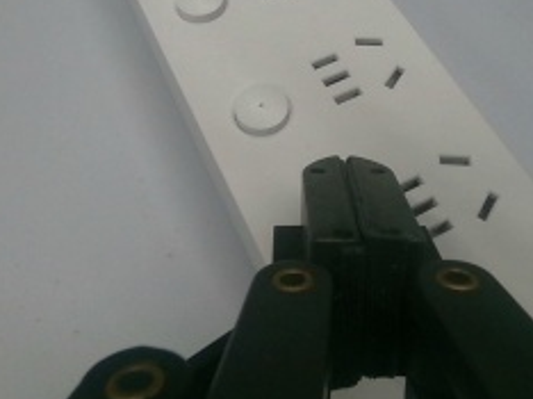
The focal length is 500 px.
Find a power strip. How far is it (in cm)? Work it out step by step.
Location: (310, 80)
Edge pixels: (232, 214), (434, 57)
Size in the image = √((434 − 232)² + (214 − 57)²) = 256 px
Actual size ≈ 6.9 cm
Depth = focal length × actual size / size in the image = 500 × 6.9 / 256 = 13.5 cm
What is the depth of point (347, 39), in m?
0.137
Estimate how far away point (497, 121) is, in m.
0.164
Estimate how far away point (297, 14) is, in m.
0.141
